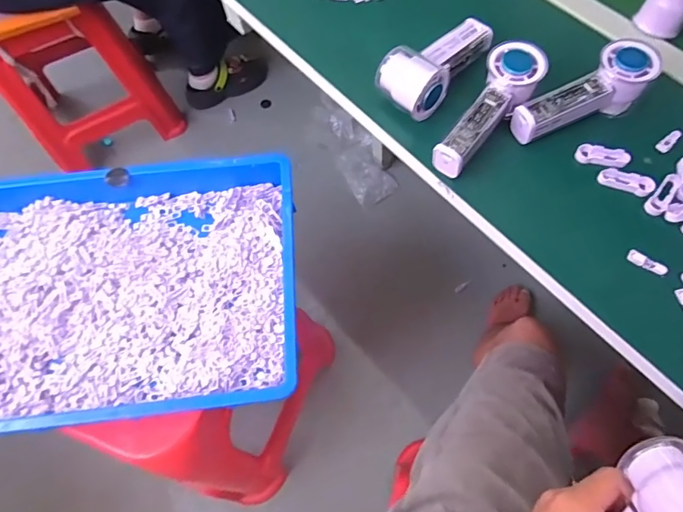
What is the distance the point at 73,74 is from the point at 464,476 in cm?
194.7

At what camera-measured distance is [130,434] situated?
25.22 inches

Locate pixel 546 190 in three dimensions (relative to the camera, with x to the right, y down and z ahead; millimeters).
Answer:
(207, -66, 445)

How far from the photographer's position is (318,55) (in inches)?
21.06

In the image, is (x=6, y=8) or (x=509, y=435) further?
(x=6, y=8)

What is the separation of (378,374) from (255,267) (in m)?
0.469

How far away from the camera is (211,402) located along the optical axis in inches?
23.91

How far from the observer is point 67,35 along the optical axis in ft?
3.477

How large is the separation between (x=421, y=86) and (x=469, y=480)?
16.13 inches

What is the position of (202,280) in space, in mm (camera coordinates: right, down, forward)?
(-205, 35, 708)

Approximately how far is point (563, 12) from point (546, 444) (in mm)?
526

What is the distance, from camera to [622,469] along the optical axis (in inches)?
12.32

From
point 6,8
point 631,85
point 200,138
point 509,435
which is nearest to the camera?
point 631,85

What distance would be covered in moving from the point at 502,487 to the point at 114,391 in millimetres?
504

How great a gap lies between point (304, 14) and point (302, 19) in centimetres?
1.0

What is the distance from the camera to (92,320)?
27.00 inches

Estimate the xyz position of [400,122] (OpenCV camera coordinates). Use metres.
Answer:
(0.066, -0.147, 0.493)

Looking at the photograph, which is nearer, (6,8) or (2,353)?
(2,353)

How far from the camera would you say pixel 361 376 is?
1.046m

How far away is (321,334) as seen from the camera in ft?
3.665

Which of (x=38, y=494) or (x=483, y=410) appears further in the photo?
(x=38, y=494)

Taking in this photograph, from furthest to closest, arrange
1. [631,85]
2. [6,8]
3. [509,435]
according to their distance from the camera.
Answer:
[6,8]
[509,435]
[631,85]

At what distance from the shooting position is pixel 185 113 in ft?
4.680
